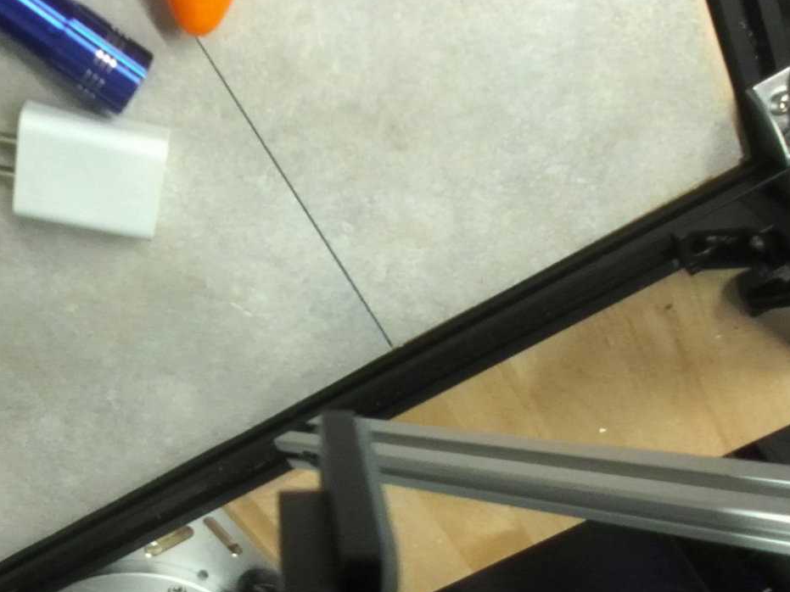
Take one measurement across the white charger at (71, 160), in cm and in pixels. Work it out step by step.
True span ~ 3.9 cm
Opposite edges: (60, 223), (80, 114)
Apparent span = sqrt((80 - 60)**2 + (223 - 114)**2) = 111 px
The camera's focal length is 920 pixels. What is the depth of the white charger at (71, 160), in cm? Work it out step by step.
Distance = focal length * true span / apparent span = 920 * 3.9 / 111 = 32.3 cm
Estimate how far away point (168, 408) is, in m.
0.415
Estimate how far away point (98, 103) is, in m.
0.319
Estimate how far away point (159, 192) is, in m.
0.331
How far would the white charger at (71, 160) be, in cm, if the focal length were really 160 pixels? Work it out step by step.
Distance = focal length * true span / apparent span = 160 * 3.9 / 111 = 5.6 cm
